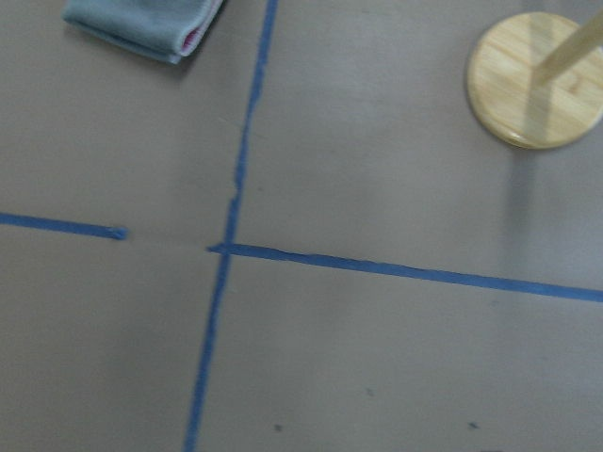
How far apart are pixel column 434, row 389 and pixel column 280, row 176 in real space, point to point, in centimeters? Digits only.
23.2
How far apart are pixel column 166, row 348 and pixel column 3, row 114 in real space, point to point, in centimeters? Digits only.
26.6
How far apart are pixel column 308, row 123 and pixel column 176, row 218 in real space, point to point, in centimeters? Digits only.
15.0
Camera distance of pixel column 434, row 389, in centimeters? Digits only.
37.8
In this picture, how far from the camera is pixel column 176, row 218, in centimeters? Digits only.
39.4
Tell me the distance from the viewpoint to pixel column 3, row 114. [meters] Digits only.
0.403
